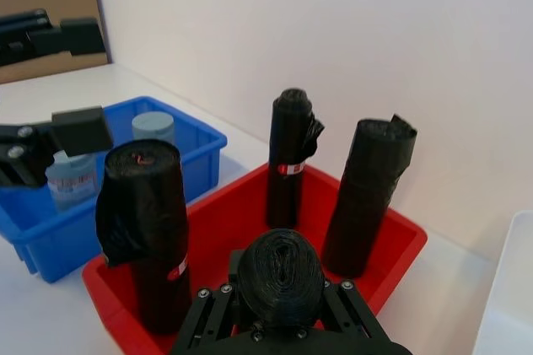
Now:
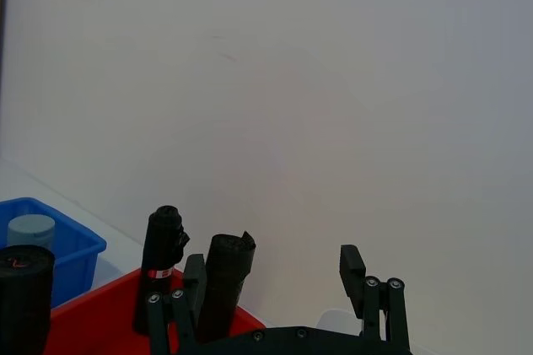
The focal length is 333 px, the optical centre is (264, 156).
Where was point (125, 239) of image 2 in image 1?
[242, 135]
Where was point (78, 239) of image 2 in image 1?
[198, 135]
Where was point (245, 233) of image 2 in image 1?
[395, 116]
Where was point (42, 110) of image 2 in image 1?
[140, 4]
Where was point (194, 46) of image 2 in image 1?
out of view
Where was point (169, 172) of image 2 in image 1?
[282, 54]
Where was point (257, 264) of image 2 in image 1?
hidden
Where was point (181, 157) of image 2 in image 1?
[296, 33]
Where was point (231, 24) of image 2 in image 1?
out of view
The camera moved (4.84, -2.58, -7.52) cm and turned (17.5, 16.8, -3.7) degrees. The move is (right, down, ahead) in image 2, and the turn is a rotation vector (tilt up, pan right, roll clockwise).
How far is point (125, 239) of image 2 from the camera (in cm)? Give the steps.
Match in image 1: (242, 135)
Lens distortion: small
Corrected for the turn = (242, 135) rotated by (-17.5, -16.8, 3.7) degrees = (134, 236)
Disparity in x = 134 − 125 = 9 px, too small to triangulate
Estimated depth ≈ 59.0 cm
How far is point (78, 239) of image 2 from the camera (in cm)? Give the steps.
Match in image 1: (198, 135)
Lens distortion: small
Corrected for the turn = (198, 135) rotated by (-17.5, -16.8, 3.7) degrees = (81, 234)
Disparity in y = 234 − 239 = -5 px, too small to triangulate
Estimated depth ≈ 46.0 cm
